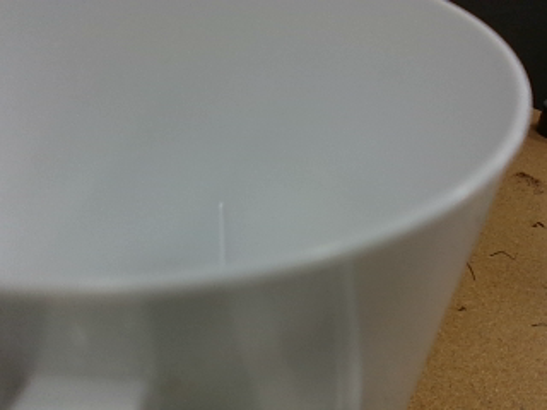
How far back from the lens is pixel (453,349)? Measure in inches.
18.5

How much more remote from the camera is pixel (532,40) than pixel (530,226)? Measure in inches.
12.3

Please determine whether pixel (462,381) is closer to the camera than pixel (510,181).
yes

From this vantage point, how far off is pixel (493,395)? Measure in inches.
16.9

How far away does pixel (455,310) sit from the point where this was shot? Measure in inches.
20.3

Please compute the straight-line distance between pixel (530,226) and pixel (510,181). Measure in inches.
4.7

